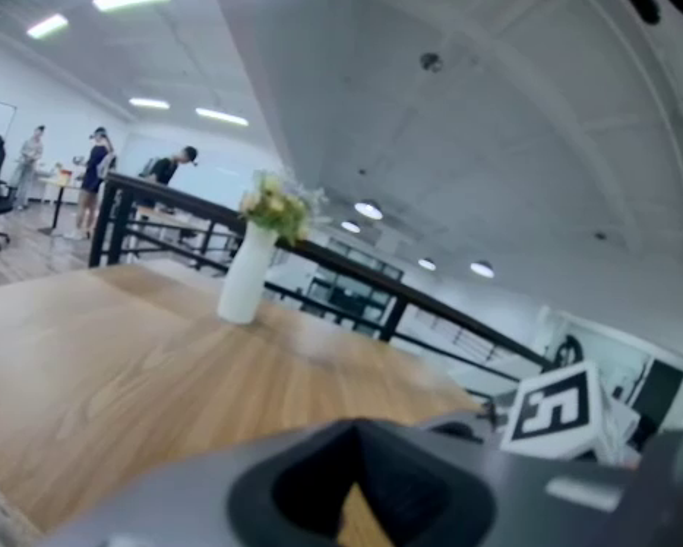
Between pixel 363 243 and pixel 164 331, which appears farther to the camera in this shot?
pixel 363 243

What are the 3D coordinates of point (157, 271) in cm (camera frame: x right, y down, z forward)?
(-56.7, -2.6, 57.6)

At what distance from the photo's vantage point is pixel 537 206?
3.234 m

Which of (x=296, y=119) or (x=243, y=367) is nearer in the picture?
(x=243, y=367)

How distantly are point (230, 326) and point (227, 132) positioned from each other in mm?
5504

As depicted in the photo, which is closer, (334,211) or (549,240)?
(549,240)

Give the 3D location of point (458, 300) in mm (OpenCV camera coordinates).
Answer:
(3564, 749, 6167)

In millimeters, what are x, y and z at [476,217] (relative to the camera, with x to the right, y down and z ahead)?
(2993, -1353, 4501)

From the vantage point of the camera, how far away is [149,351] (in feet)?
0.857

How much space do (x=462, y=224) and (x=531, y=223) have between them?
63.96 inches

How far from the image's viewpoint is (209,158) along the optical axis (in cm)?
441.5

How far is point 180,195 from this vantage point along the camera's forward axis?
820 mm

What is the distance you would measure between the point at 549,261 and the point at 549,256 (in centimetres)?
19.9

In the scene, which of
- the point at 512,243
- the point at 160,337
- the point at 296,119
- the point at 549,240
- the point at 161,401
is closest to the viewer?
the point at 161,401

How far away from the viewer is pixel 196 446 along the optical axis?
16.1cm

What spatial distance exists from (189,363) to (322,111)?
3.578m

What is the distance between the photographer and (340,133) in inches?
148.50

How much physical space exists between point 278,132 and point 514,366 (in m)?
5.047

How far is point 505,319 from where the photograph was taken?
4984 millimetres

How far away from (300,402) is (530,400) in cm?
30.5

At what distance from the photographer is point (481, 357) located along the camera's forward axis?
4808 mm

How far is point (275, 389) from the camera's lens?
31.5 cm

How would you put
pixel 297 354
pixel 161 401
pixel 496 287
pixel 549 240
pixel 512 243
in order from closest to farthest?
pixel 161 401 < pixel 297 354 < pixel 549 240 < pixel 512 243 < pixel 496 287
